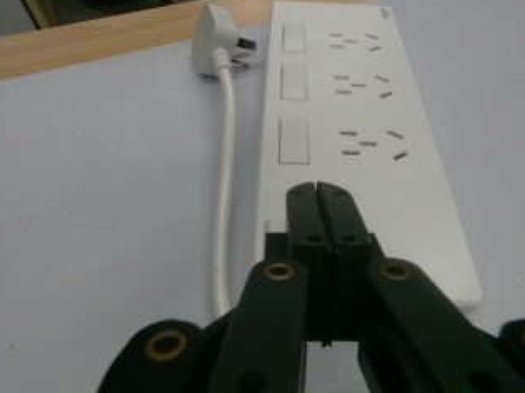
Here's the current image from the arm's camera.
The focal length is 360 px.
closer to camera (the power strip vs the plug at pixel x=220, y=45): The power strip
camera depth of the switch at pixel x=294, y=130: 6.9in
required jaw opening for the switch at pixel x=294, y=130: 0.6in
